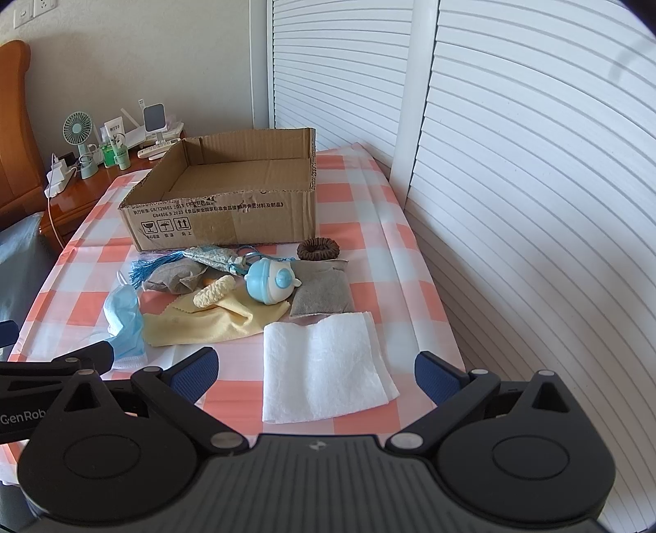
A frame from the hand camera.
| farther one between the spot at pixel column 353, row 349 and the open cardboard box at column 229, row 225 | The open cardboard box at column 229, row 225. |
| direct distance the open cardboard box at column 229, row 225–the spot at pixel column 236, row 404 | 21.0 cm. |
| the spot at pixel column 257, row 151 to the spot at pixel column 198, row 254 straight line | 29.0 cm. |
